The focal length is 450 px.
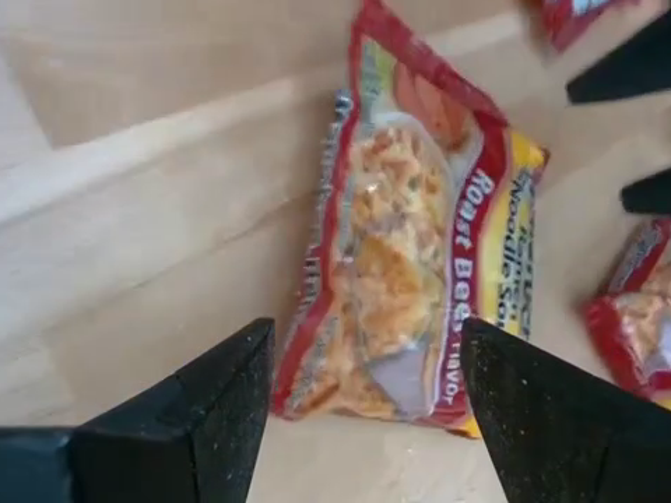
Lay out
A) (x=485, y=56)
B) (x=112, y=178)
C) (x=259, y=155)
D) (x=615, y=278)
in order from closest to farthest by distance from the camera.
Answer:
(x=112, y=178) → (x=259, y=155) → (x=485, y=56) → (x=615, y=278)

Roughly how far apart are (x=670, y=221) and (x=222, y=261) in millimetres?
269

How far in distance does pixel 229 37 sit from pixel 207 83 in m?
0.021

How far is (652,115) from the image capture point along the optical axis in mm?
310

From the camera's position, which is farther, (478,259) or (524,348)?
(478,259)

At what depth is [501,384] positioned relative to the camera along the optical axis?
0.086m

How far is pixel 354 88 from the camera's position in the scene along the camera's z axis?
0.158 metres

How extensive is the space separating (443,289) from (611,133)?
204 millimetres

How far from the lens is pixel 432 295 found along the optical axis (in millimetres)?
151

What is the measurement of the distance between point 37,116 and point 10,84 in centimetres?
1.1

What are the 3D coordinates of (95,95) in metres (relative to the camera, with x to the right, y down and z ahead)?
(-0.075, -0.049, 0.139)

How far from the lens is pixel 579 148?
264 millimetres

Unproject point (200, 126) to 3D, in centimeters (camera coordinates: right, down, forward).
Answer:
(-4.6, -4.3, 15.5)

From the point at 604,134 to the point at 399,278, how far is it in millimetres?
212

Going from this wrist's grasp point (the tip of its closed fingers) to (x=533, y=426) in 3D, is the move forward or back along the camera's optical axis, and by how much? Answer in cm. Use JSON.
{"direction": "back", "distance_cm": 3.4}

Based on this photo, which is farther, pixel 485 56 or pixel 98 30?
pixel 485 56

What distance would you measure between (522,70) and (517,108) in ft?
0.074

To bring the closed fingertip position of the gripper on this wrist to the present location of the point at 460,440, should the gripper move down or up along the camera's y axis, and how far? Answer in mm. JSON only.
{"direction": "down", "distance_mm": 64}

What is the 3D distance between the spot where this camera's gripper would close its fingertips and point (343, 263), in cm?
3.7

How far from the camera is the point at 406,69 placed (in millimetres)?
167

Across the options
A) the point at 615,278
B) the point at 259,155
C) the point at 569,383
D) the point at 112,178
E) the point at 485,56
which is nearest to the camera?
the point at 569,383

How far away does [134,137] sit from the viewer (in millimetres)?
144

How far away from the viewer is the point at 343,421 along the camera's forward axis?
173 millimetres

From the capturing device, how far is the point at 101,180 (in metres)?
0.138

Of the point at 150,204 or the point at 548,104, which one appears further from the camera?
the point at 548,104

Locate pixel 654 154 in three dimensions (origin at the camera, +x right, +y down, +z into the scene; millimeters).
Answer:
(214, -65, 307)

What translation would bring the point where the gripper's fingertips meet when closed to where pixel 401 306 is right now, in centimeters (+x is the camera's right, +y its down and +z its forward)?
(1.4, -0.3, 3.5)
